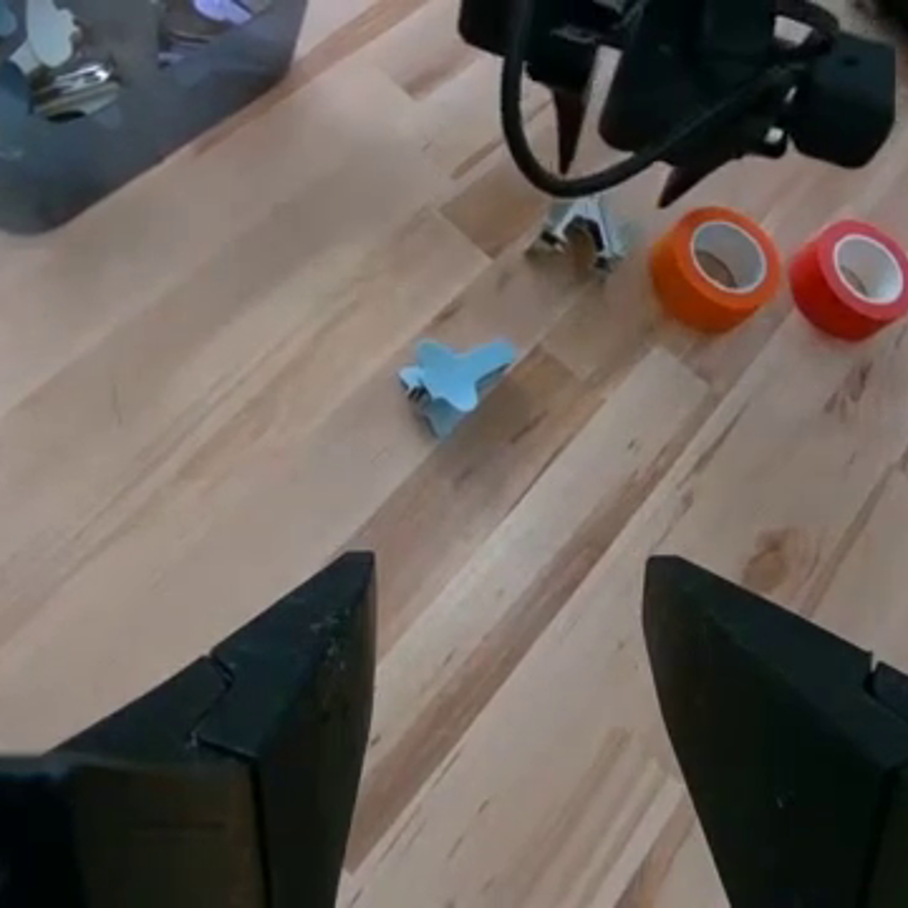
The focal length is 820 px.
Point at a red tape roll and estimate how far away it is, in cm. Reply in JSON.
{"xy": [853, 286], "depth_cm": 43.8}
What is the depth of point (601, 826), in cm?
33.3
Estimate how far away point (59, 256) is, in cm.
35.6
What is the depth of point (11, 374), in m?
0.334
